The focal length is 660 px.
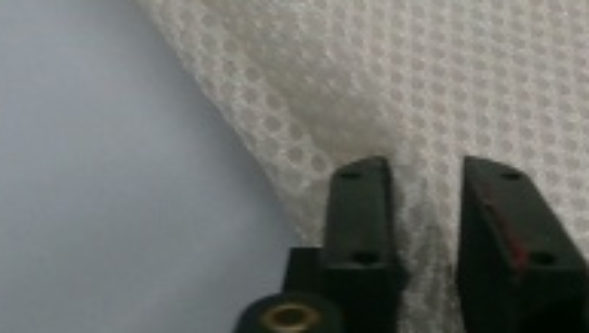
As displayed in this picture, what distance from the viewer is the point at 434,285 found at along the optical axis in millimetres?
95

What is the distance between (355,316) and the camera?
74 mm

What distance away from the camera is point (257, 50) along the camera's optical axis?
0.371ft

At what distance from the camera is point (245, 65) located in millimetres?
114

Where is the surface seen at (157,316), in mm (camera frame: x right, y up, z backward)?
(-24, -27, -120)

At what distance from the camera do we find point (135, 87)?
0.441ft

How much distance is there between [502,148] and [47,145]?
0.09 meters

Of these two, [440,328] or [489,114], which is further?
[489,114]

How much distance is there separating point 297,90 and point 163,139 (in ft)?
0.11

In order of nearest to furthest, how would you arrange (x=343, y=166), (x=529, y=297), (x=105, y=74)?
(x=529, y=297) < (x=343, y=166) < (x=105, y=74)

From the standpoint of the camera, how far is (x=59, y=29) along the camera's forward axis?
13.9cm

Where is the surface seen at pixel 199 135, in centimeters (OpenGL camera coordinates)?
(-1.7, 0.6, -12.7)

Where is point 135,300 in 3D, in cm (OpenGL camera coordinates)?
(-2.8, -2.4, -12.0)

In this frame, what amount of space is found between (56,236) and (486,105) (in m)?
0.09

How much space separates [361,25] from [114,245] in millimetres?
65

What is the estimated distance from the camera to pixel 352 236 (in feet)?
0.26

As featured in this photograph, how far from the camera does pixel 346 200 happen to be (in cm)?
8.8

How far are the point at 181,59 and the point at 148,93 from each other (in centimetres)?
1.5

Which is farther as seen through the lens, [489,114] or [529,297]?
[489,114]

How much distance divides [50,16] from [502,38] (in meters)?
0.10

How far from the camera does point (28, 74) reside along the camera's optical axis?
136 millimetres

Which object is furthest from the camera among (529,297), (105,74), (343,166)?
(105,74)

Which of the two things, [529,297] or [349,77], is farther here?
[349,77]
